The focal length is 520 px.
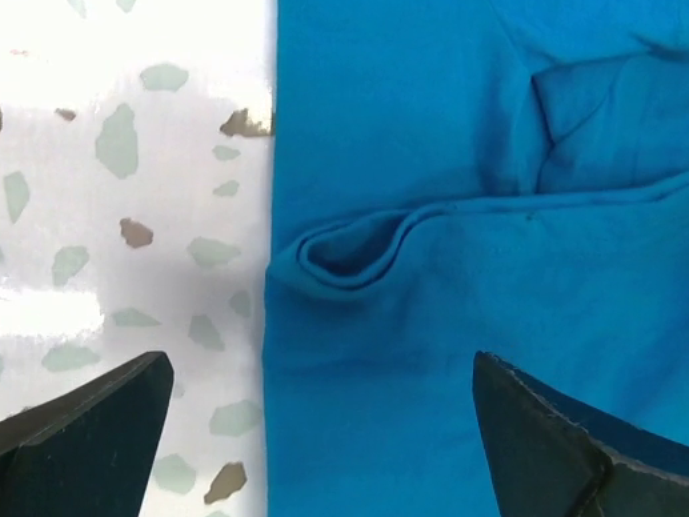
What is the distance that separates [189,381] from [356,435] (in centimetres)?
6.9

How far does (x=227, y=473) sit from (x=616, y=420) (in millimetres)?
149

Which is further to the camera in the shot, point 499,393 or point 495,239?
point 495,239

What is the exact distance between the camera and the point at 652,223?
20.1 cm

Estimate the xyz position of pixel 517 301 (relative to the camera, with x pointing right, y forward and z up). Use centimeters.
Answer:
(6.7, 20.1, -1.7)

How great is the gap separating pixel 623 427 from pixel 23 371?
0.570 feet

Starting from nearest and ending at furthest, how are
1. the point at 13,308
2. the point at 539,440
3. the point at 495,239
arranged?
the point at 539,440, the point at 13,308, the point at 495,239

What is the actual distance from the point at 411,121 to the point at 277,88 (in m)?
0.046

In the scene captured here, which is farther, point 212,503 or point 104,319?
point 212,503

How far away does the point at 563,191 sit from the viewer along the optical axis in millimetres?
196

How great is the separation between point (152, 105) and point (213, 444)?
12.1cm

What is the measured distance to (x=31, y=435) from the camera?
8.6 cm

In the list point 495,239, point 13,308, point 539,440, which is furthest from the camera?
point 495,239

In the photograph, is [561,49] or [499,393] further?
[561,49]

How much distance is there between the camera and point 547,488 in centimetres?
9.4

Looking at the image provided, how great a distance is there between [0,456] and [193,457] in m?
0.123

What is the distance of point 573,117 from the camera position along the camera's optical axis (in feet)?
0.621

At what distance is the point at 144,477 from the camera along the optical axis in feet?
0.415

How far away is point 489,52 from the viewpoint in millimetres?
174

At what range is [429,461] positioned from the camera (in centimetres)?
21.3

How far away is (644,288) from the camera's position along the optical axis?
8.53 inches

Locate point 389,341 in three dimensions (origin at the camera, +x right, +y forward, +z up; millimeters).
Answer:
(17, 194, -31)

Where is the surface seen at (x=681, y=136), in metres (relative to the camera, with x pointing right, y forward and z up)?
(0.136, 0.207, 0.049)
